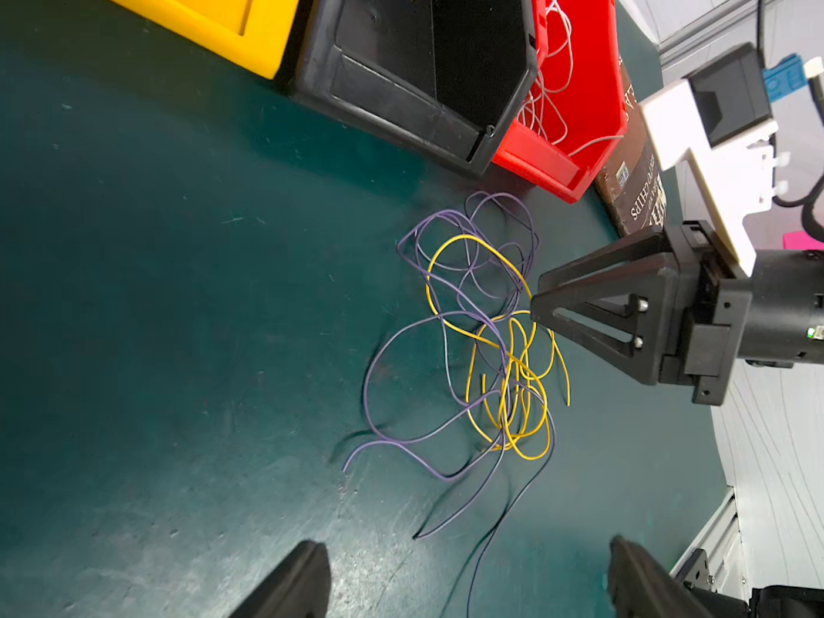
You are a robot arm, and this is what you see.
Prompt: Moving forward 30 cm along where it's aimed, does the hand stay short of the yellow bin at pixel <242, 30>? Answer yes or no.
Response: No

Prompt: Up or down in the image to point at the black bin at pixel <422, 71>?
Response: Up

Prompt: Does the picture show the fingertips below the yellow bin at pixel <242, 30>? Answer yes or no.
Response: Yes

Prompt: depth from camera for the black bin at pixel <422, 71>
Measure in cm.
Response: Around 26.7 cm

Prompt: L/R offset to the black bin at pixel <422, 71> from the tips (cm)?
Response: Left by 3.1 cm

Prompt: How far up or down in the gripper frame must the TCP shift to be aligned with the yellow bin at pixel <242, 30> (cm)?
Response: Up by 11.9 cm

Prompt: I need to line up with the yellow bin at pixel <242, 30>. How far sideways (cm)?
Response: Left by 8.8 cm

